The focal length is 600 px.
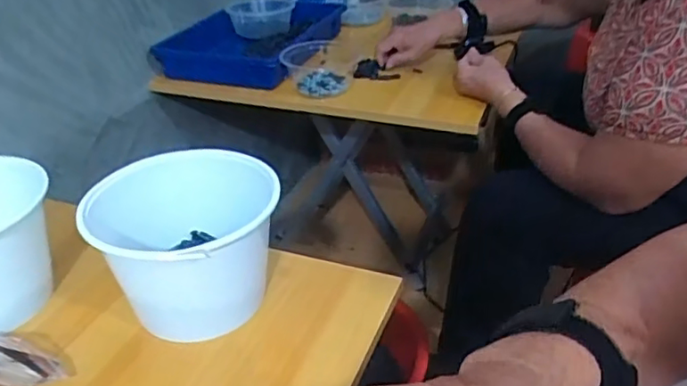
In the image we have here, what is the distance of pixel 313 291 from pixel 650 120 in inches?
16.35

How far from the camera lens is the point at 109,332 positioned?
20.69 inches

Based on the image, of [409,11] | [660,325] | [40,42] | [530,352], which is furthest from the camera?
[409,11]

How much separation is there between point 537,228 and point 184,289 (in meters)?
0.489

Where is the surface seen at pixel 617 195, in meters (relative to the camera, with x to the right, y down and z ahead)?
(0.335, 0.003, 0.740)

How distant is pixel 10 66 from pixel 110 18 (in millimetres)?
184

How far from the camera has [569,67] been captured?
1.115 metres

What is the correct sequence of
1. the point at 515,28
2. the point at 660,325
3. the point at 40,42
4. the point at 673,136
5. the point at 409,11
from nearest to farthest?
the point at 660,325
the point at 673,136
the point at 40,42
the point at 515,28
the point at 409,11

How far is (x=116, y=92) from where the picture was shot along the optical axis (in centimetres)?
95.1

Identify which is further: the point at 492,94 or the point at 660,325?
the point at 492,94

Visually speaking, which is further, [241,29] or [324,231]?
[324,231]

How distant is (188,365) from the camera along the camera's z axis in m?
0.504

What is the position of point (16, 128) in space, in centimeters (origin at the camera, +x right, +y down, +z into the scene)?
(-43.3, -8.5, 79.9)

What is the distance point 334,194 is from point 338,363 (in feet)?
3.604

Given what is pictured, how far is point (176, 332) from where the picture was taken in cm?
51.6

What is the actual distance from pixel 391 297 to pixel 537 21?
0.632 meters

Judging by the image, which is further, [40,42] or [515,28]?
[515,28]

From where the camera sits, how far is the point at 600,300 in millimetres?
317

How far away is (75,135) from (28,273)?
1.365ft

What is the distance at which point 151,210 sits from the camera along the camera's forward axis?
583mm

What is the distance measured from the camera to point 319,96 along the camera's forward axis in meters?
0.936

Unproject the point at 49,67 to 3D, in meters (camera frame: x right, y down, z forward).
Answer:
(-0.403, -0.172, 0.826)

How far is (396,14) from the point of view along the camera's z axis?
1197 millimetres
